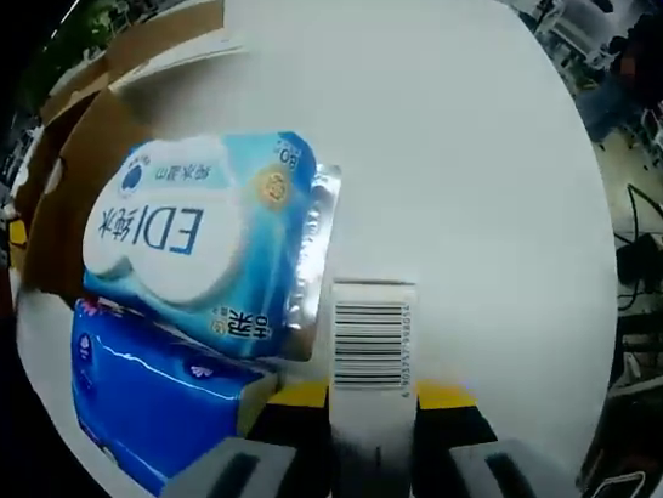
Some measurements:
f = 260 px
The distance separating the surface at <334, 197> and the light-blue wipes pack at <203, 247> is roughly 8.7 cm.
The distance separating the surface at <244, 309> and the surface at <183, 177> is roughly 5.7 cm.
The distance separating the surface at <489, 191> and the surface at <209, 362> is roughly 19.1 cm.
